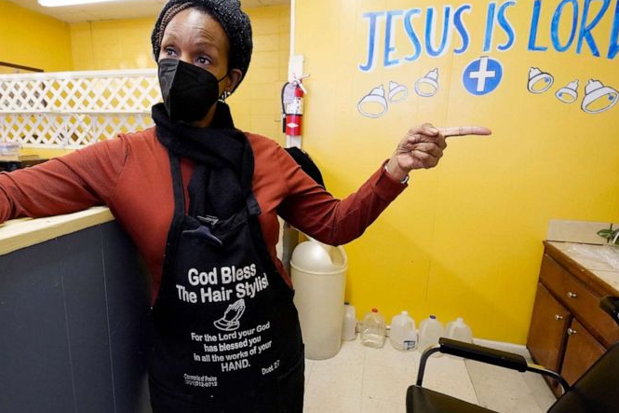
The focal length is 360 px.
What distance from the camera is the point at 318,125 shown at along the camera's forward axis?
7.61ft

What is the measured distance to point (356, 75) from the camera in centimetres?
222

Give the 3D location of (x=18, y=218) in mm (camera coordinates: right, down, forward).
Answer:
(-560, 24, 627)

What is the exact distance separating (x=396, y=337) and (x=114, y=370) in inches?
74.5

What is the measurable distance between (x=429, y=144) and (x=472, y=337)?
1.87m

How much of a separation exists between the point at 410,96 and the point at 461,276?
3.76 feet

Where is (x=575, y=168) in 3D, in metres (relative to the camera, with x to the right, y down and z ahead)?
(1.44, -0.21, 2.14)

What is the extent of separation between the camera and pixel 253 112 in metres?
4.30

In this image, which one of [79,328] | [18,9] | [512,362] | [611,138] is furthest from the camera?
[18,9]

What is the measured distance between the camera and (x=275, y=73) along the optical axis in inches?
166

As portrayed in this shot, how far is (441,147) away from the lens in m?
0.94

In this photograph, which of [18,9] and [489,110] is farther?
[18,9]

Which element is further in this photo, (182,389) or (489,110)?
(489,110)

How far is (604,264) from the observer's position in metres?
1.85

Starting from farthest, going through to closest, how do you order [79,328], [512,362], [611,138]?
[611,138]
[512,362]
[79,328]

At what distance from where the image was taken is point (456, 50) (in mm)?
2120

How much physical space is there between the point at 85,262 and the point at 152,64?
4545 millimetres

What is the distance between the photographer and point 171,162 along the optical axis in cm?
75

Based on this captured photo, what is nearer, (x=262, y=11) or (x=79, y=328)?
(x=79, y=328)

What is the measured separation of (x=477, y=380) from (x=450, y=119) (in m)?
1.49

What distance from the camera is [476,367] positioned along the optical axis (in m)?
2.22

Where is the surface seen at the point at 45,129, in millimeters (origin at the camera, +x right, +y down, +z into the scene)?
(-2243, -650, 2799)

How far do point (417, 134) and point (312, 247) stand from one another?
1354 mm
